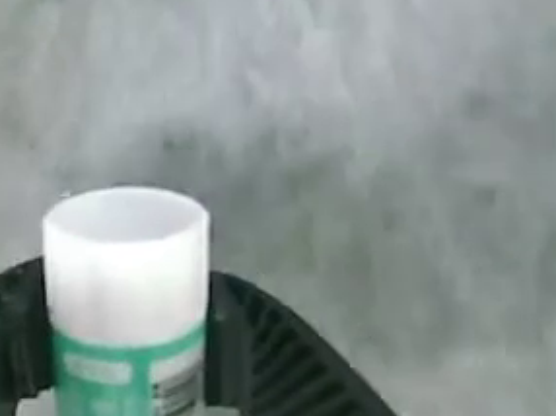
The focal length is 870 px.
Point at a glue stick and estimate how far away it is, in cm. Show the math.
Pixel: (127, 251)
Edge pixels: (57, 401), (203, 401)
Apparent span = 203 - 57 = 146 px
Actual span: about 1.9 cm
Depth = focal length * actual span / apparent span = 870 * 1.9 / 146 = 11.3 cm
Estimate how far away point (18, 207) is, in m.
0.13
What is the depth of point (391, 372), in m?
0.14
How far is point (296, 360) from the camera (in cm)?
10.9
